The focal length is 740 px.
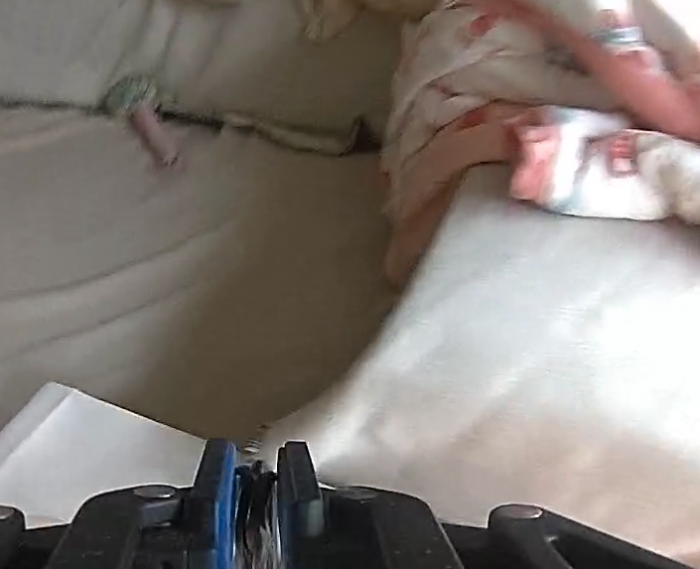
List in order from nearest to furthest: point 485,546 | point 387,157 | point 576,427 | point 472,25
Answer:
point 485,546 < point 576,427 < point 472,25 < point 387,157

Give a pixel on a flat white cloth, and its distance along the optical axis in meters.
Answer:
(82, 435), 0.520 meters

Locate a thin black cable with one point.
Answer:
(261, 541)

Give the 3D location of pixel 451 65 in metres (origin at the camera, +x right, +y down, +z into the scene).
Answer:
(0.089, -0.186, 0.614)

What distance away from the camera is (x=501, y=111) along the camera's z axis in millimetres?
593

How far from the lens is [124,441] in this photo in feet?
1.693

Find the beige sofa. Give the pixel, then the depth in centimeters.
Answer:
(3, 208), 89.7 centimeters

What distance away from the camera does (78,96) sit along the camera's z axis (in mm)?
1139

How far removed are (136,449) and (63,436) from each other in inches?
2.42

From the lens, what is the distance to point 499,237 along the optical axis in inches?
18.88

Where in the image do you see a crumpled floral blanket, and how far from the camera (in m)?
(648,109), 0.474 m

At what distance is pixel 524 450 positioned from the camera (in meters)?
0.387

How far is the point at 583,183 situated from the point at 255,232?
43.7 cm

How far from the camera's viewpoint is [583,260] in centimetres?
45.7

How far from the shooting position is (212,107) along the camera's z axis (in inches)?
41.53

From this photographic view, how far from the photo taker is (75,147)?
1.010 m

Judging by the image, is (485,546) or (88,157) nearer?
(485,546)

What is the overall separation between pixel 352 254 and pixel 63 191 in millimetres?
408

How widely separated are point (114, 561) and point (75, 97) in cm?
119.9

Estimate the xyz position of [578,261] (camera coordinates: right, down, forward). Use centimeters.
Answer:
(14.5, -1.4, 45.5)
